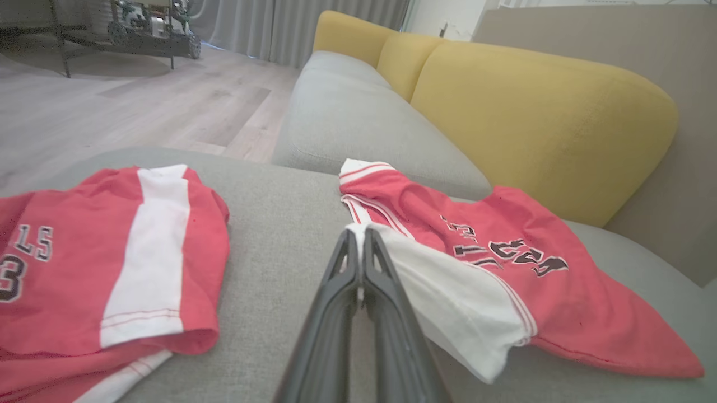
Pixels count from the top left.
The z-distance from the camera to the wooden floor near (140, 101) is 135.6 centimetres.
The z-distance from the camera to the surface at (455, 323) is 12.9 centimetres.
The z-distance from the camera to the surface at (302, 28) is 309.3 centimetres.
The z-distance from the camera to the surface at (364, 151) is 61.9 centimetres.
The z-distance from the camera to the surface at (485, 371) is 14.2 centimetres.
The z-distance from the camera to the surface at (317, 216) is 31.7 centimetres.
